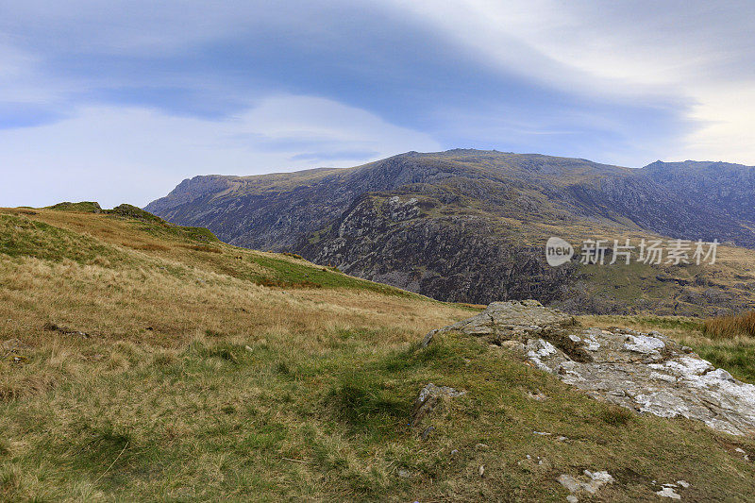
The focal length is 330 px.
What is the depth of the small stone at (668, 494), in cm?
468.4
